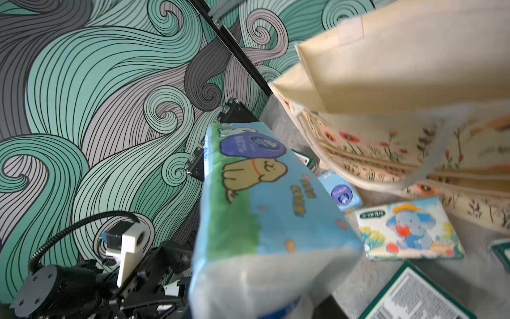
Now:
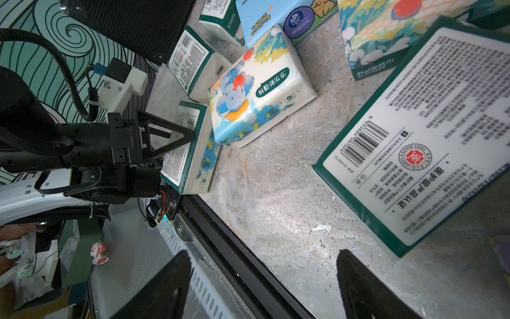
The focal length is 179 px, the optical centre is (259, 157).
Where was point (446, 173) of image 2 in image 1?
out of view
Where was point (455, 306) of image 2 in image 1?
out of view
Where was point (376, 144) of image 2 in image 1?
out of view
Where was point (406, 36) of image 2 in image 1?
[394, 259]
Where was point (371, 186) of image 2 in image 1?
out of view
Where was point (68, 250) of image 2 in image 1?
out of view
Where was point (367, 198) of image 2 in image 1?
out of view
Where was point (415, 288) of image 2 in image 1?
out of view
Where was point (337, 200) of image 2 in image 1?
out of view
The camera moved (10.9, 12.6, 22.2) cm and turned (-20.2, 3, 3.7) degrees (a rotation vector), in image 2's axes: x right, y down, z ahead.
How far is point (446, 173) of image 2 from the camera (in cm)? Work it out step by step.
In image 1: out of view, so can't triangulate
Estimated depth ≈ 11.5 cm
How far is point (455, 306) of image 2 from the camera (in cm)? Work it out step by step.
In image 1: out of view, so can't triangulate
Estimated depth ≈ 14.1 cm
